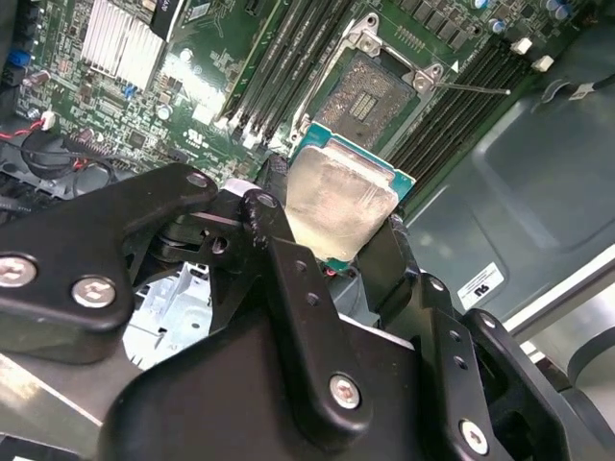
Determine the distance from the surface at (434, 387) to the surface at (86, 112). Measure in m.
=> approx 0.302 meters
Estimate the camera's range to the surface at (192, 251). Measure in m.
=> Roughly 0.102 meters from the viewpoint.
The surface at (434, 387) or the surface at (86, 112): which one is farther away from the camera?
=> The surface at (86, 112).
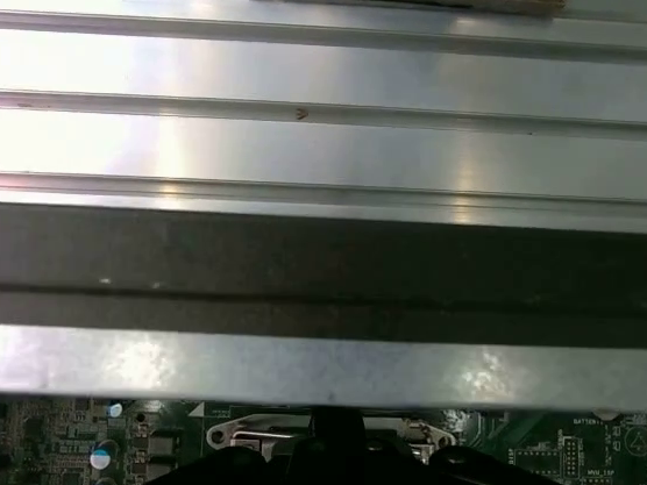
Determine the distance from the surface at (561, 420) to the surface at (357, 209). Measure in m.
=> approx 0.128 meters
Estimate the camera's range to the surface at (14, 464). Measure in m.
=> Roughly 0.180 meters from the viewpoint.
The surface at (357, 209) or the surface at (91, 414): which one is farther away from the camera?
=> The surface at (357, 209).
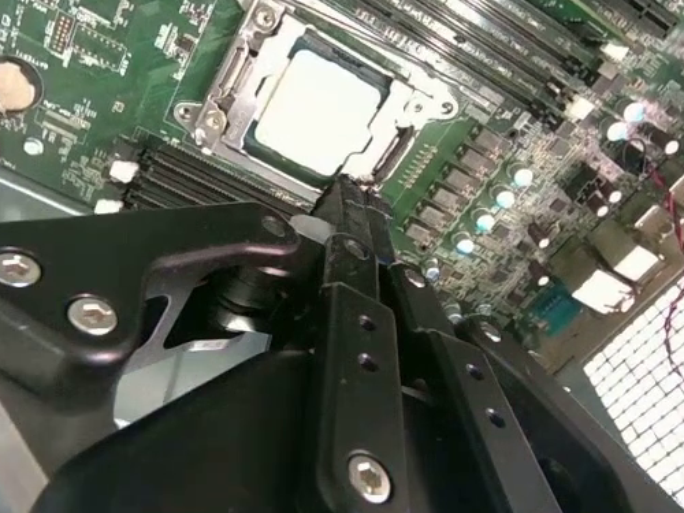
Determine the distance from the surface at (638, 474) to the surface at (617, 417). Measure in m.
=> approx 0.158 meters
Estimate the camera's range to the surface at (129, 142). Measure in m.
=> Roughly 0.212 meters from the viewpoint.
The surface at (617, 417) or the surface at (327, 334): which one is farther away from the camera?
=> The surface at (617, 417).
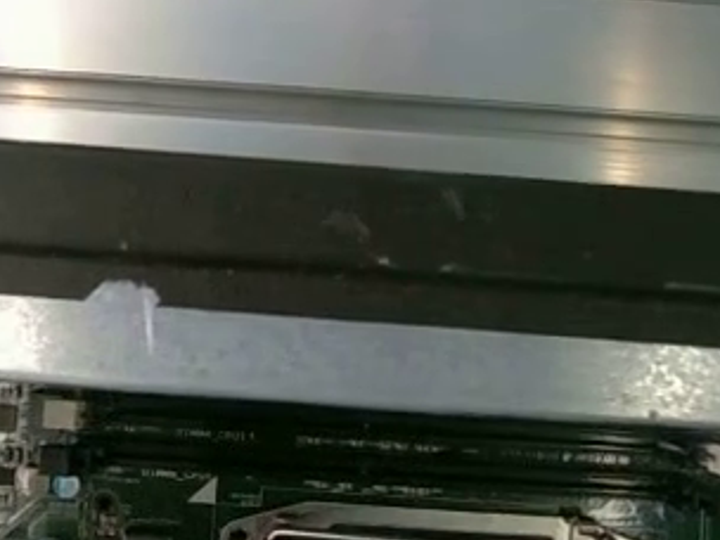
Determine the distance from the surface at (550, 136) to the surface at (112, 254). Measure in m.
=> approx 0.202 meters
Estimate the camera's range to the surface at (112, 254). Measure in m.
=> Roughly 0.070 meters from the viewpoint.
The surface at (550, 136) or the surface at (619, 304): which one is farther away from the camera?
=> The surface at (550, 136).
